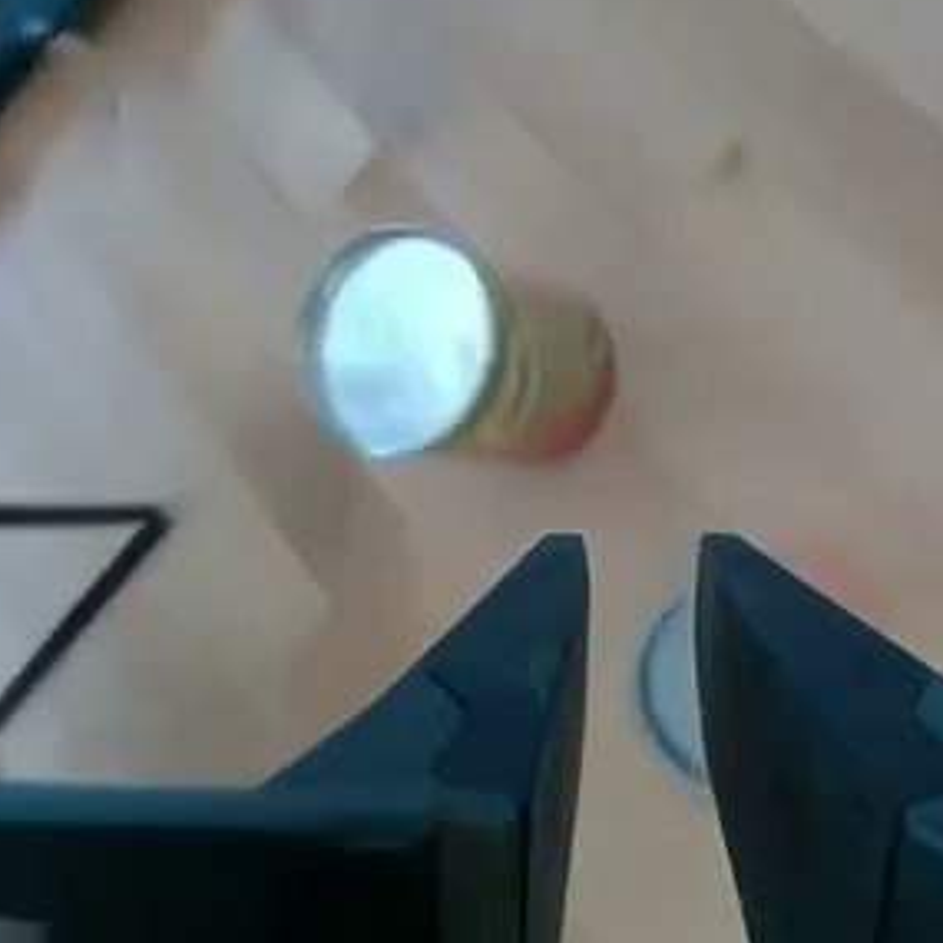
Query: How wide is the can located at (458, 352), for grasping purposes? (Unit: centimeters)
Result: Roughly 5.9 cm
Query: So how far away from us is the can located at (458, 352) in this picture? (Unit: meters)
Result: Roughly 0.301 m
